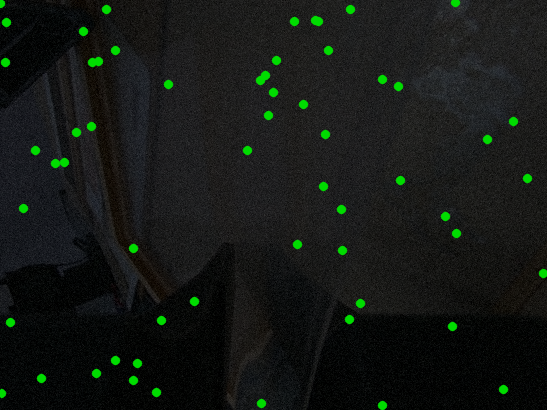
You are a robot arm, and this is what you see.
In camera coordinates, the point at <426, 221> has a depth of 12.7 cm.
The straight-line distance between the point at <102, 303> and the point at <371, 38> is 62.1 cm.
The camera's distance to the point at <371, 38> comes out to 11.9 cm.
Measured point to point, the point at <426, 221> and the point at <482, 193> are 2.2 cm apart.
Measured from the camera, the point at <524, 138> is 9.7 cm away.
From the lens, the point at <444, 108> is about 11.0 cm away.
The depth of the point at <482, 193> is 10.9 cm.
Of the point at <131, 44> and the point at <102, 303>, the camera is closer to the point at <131, 44>.
